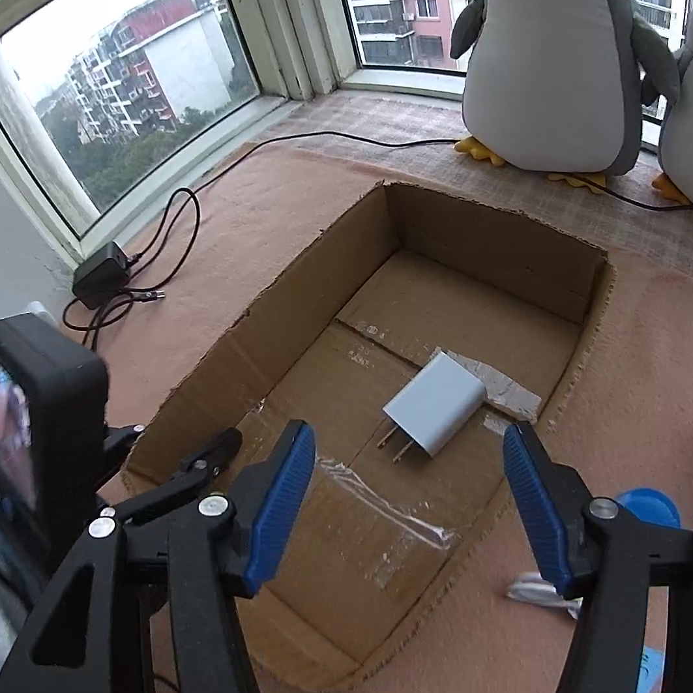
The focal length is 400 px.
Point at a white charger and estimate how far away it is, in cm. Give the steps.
Position in the image: (443, 394)
Edges: (402, 389), (452, 435)
Size in pixels = √((452 - 402)² + (435 - 389)²) = 68 px
Physical size ≈ 3.7 cm
Distance = focal length · physical size / size in pixels = 400 · 3.7 / 68 = 21.8 cm
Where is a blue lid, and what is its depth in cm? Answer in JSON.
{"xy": [653, 506], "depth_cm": 17.0}
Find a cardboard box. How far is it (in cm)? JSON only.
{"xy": [418, 270], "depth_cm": 29.6}
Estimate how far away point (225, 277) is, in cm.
33.5
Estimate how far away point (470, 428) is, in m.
0.224
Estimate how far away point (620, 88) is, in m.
0.256
